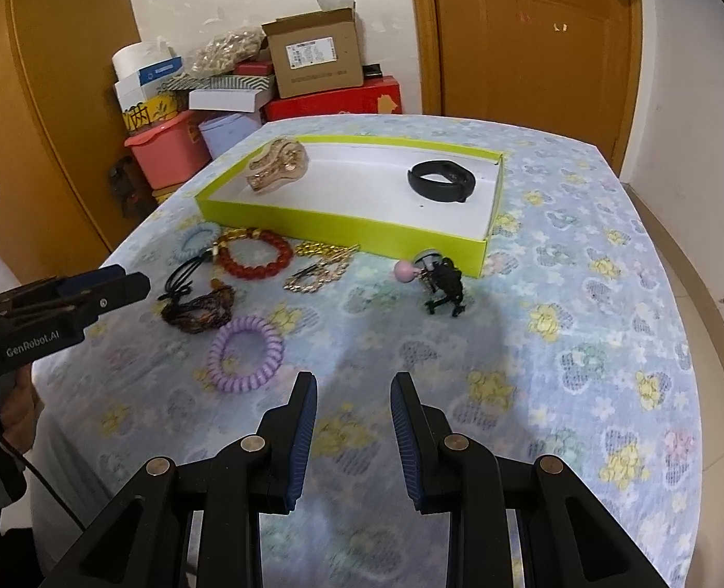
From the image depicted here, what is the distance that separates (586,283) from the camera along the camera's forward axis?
196 mm

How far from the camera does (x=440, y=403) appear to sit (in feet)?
0.512

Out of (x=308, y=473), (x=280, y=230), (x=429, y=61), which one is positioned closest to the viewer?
(x=308, y=473)

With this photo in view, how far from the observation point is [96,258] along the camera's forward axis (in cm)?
67.0

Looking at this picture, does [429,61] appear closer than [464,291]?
No

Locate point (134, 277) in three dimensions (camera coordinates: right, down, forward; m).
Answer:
(-0.146, -0.011, 0.167)

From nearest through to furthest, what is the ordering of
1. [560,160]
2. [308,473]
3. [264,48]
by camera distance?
[308,473], [560,160], [264,48]

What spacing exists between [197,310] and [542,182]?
356 millimetres

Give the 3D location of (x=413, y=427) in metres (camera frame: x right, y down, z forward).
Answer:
(0.015, 0.038, 0.085)

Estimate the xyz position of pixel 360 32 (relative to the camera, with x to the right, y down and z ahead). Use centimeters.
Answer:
(0.6, -82.2, 75.3)

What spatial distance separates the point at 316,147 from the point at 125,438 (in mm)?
356

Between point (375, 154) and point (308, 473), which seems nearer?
point (308, 473)

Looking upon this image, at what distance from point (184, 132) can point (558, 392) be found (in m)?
1.016

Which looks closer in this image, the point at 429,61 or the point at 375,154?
the point at 375,154

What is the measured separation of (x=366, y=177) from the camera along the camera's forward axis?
0.319 m

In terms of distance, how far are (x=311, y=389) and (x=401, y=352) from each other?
8.4cm

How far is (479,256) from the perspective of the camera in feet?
0.642

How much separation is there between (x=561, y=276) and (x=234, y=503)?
23.7cm

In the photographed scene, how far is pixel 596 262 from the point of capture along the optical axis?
20.8cm

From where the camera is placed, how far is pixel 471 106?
0.896 m

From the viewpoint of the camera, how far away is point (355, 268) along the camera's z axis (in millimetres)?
230

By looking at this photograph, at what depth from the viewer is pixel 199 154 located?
0.833m

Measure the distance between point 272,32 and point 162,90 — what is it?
373mm
